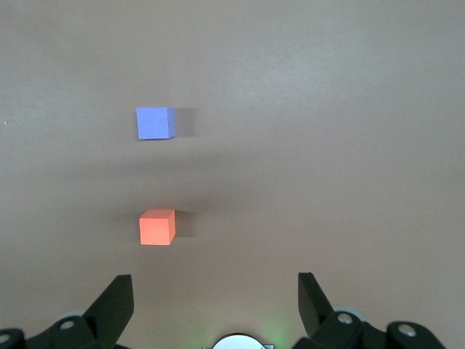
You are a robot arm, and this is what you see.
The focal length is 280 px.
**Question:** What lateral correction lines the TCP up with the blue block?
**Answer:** Left 136mm.

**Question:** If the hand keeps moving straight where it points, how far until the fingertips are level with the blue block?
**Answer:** Approximately 394mm.

